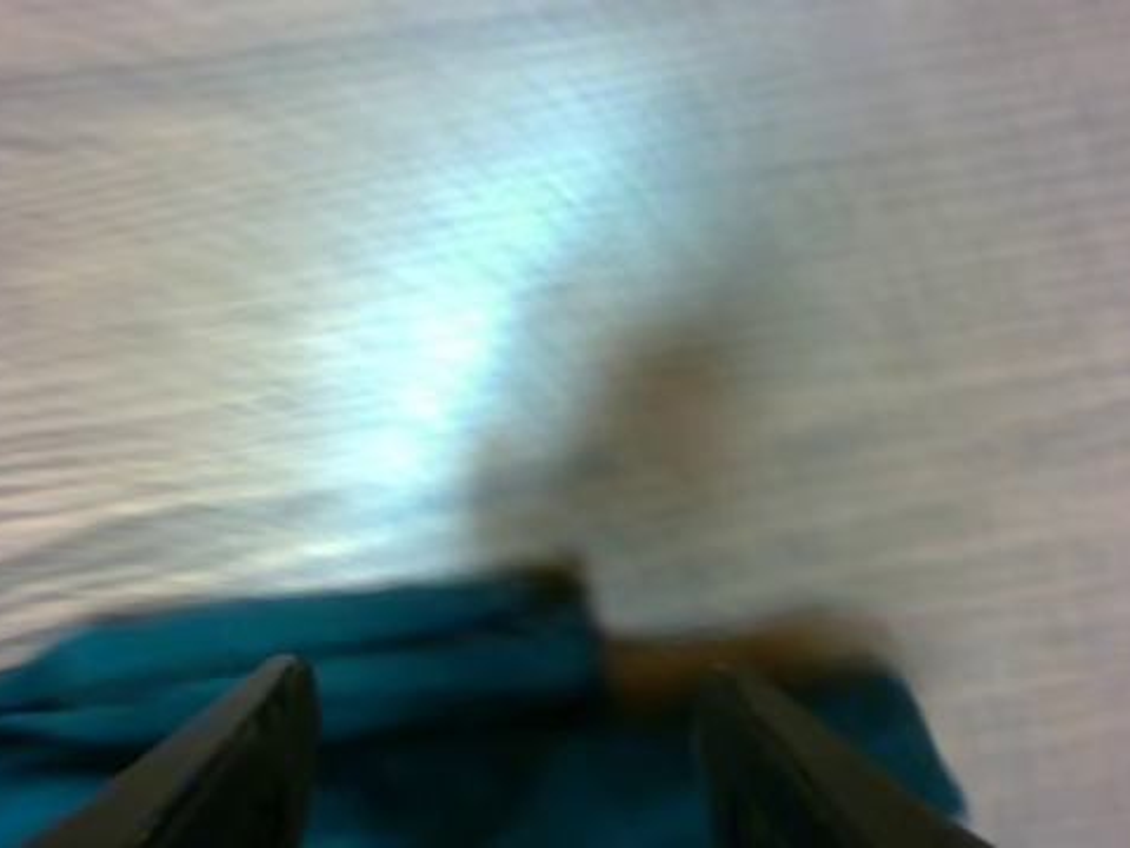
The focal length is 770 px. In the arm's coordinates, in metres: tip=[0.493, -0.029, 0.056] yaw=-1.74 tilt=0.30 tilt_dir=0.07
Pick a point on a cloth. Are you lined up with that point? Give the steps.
Cloth: at (481, 754)
Where the gripper would land: (527, 545)
Error right in the picture: about -0.010 m
Error up in the picture: about -0.047 m
Picture right, in the arm's axes = (cos(yaw), sin(yaw)) = (cos(-1.74), sin(-1.74)) = (-0.168, -0.986)
Picture up, in the arm's axes = (-sin(yaw), cos(yaw)) = (0.986, -0.168)
Move = error right * picture right + error up * picture up = -0.010 * (-0.168, -0.986) + (-0.047) * (0.986, -0.168) = (-0.045, 0.018) m
Target = tip + move = (0.493, -0.029) + (-0.045, 0.018) = (0.448, -0.011) m
Distance to move = sqrt((-0.045)^2 + 0.018^2) = 0.048 m
Lined up (within 0.02 m)? 0.048 >= 0.02, so no
